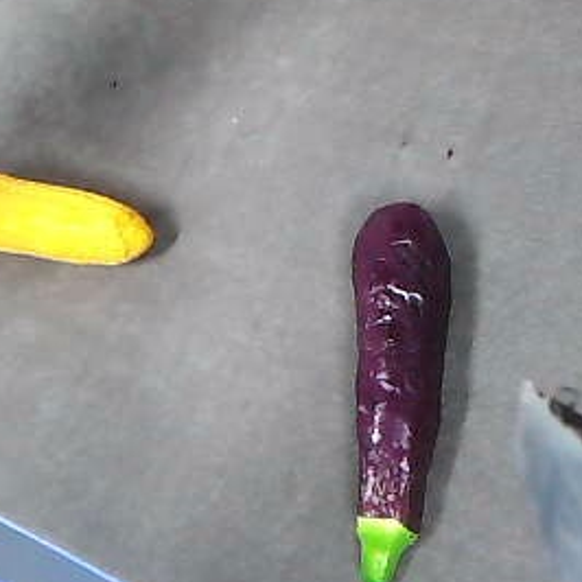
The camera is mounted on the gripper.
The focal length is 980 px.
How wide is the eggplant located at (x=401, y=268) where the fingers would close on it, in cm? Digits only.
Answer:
3.6
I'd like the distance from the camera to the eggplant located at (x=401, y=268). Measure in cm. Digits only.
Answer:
43.8
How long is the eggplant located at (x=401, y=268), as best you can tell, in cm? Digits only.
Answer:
15.5
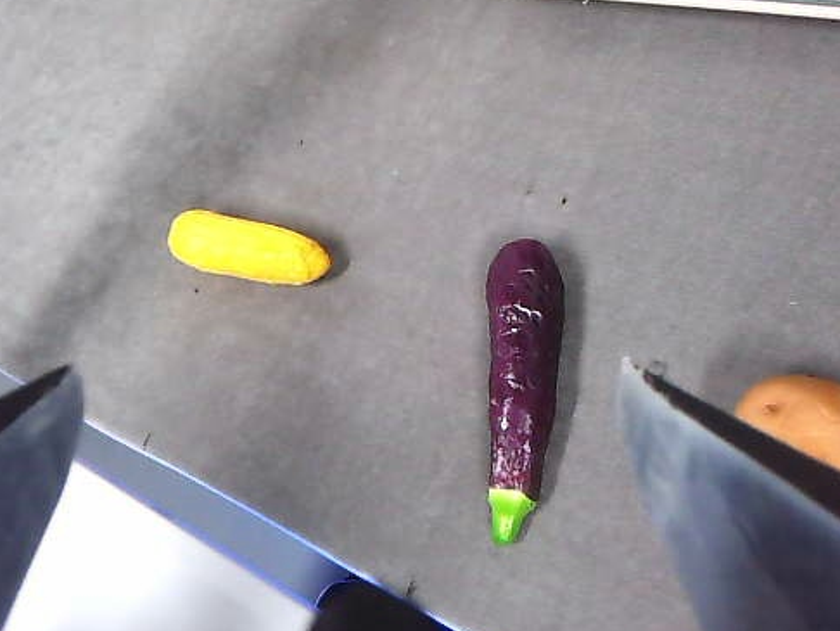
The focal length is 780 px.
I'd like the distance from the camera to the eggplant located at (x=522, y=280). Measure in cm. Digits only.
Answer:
44.3
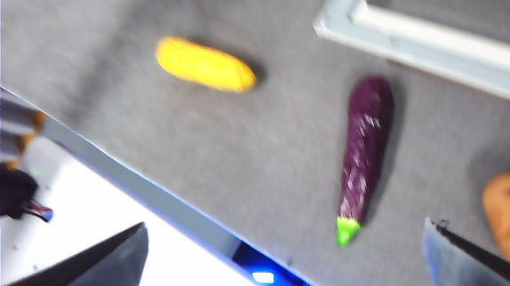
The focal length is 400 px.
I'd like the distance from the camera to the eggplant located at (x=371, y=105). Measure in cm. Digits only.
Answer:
37.6
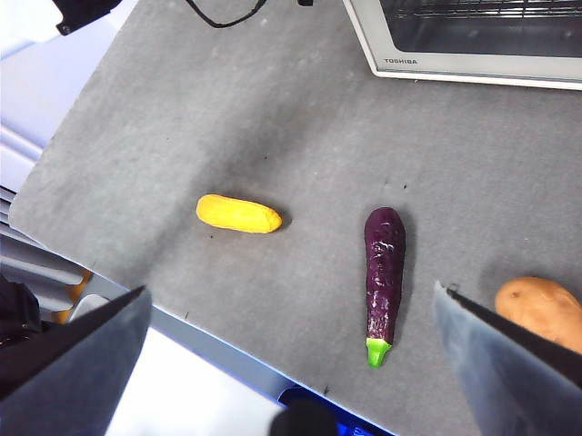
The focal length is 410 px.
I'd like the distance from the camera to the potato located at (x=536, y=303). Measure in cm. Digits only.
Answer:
33.9
